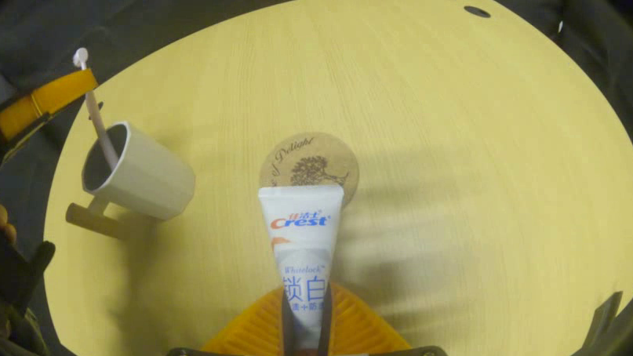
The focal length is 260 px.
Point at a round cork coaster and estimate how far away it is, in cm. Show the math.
Position in the image: (311, 161)
Edges: (268, 154), (358, 174)
Apparent size = sqrt((358 - 268)^2 + (174 - 154)^2) = 92 px
Physical size ≈ 8.2 cm
Distance from the camera = focal length * physical size / apparent size = 260 * 8.2 / 92 = 23.2 cm
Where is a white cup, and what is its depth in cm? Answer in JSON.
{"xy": [147, 184], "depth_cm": 17.3}
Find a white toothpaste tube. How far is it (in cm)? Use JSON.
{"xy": [307, 259], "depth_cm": 12.6}
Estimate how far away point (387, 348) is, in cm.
8.2
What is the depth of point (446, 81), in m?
0.23
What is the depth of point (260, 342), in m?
0.09
